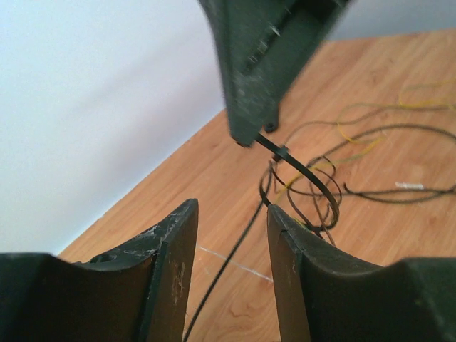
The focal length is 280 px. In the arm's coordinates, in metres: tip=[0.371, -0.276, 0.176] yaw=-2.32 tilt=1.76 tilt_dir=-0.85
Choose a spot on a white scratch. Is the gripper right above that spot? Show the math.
White scratch: pixel (214, 253)
Spot straight below the gripper: (309, 328)
Gap right in the picture: about -0.095 m
Gap up in the picture: about 0.100 m
Picture right, in the arm's axes = (cos(yaw), sin(yaw)) = (cos(-2.32), sin(-2.32)) = (-0.681, -0.732)
Picture up, in the arm's axes = (-sin(yaw), cos(yaw)) = (0.732, -0.681)
Move = gap right * picture right + gap up * picture up = -0.095 * (-0.681, -0.732) + 0.100 * (0.732, -0.681) = (0.138, 0.001) m
Goal = tip + move = (0.371, -0.276) + (0.138, 0.001) = (0.509, -0.275) m
Distance to move = sqrt(0.138^2 + 0.001^2) = 0.138 m
Lined up (within 0.02 m)? 0.138 >= 0.02, so no
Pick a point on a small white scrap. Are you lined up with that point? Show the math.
Small white scrap: pixel (407, 185)
Spot straight below the gripper: (309, 328)
Gap right in the picture: about 0.133 m
Gap up in the picture: about 0.123 m
Picture right, in the arm's axes = (cos(yaw), sin(yaw)) = (cos(-2.32), sin(-2.32)) = (-0.681, -0.732)
Picture up, in the arm's axes = (-sin(yaw), cos(yaw)) = (0.732, -0.681)
Move = gap right * picture right + gap up * picture up = 0.133 * (-0.681, -0.732) + 0.123 * (0.732, -0.681) = (-0.001, -0.181) m
Goal = tip + move = (0.371, -0.276) + (-0.001, -0.181) = (0.370, -0.457) m
Distance to move = sqrt((-0.001)^2 + (-0.181)^2) = 0.181 m
Lined up (within 0.02 m)? 0.181 >= 0.02, so no
